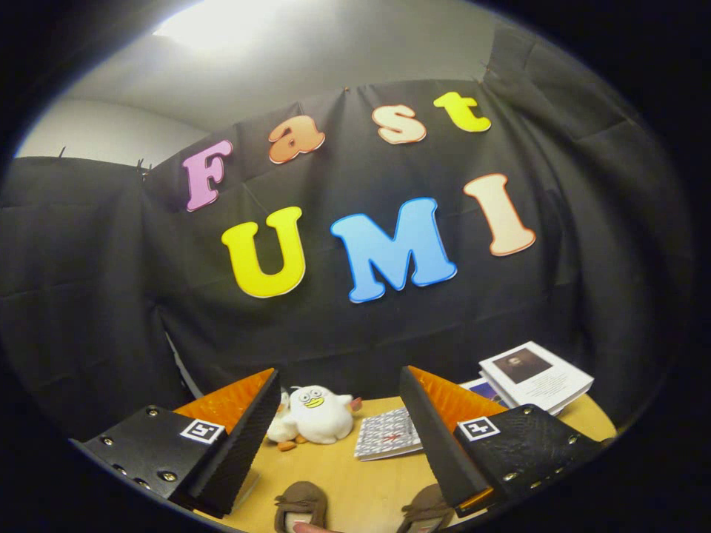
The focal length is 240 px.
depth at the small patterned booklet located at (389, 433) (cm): 42.2
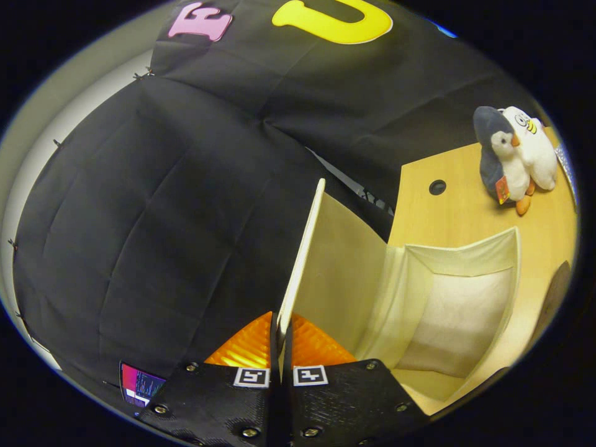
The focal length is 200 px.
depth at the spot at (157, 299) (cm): 57.9
